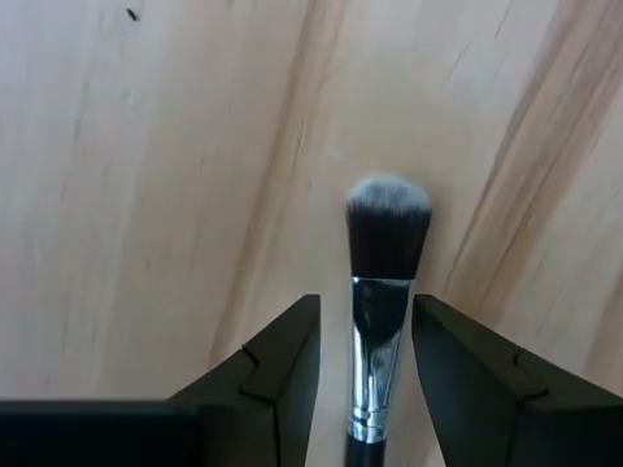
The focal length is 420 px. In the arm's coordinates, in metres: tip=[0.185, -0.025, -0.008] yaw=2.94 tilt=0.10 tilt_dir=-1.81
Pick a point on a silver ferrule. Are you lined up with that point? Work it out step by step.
Silver ferrule: at (378, 293)
Spot straight below the gripper: (370, 310)
Error right in the image: about 0.002 m
Error up in the image: about 0.005 m
Image right, in the arm's axes = (cos(yaw), sin(yaw)) = (cos(2.94), sin(2.94)) = (-0.980, 0.200)
Image up, in the arm's axes = (-sin(yaw), cos(yaw)) = (-0.200, -0.980)
Move = error right * image right + error up * image up = 0.002 * (-0.980, 0.200) + 0.005 * (-0.200, -0.980) = (-0.003, -0.004) m
New position = tip + move = (0.185, -0.025) + (-0.003, -0.004) = (0.182, -0.029) m
Length of the move = sqrt((-0.003)^2 + (-0.004)^2) = 0.005 m
Lined up (within 0.02 m)? 0.005 < 0.02, so yes
